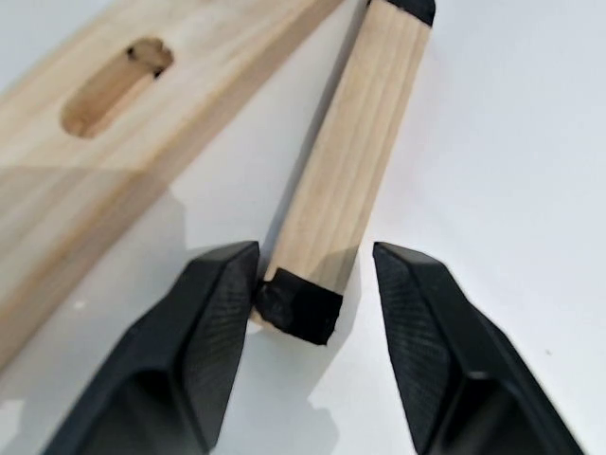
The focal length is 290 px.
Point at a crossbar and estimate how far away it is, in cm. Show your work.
Position in the image: (368, 142)
Opposite edges: (312, 152), (381, 175)
Size in the image = √((381 - 312)² + (175 - 152)²) = 73 px
Real size ≈ 2.6 cm
Depth = focal length · real size / size in the image = 290 · 2.6 / 73 = 10.3 cm
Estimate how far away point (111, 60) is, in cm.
8.2
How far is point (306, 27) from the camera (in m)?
0.108
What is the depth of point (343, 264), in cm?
9.5
